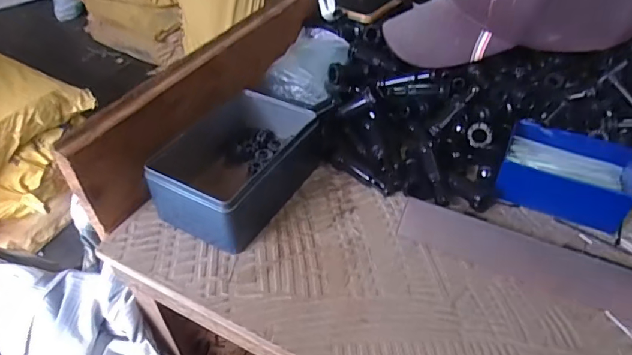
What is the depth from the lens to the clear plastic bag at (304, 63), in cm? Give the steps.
Edges: (326, 29), (289, 101)
Physical span across the view ≈ 10.0 cm
Span in pixels = √((326 - 289)² + (101 - 29)²) = 81 px
Focal length ≈ 460 px
Distance from the camera = focal length × physical span / span in pixels = 460 × 10.0 / 81 = 56.8 cm
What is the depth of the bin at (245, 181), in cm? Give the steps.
Edges: (290, 103), (179, 229)
Physical span across the view ≈ 16.4 cm
Span in pixels = √((290 - 179)² + (229 - 103)²) = 168 px
Distance from the camera = focal length × physical span / span in pixels = 460 × 16.4 / 168 = 44.9 cm
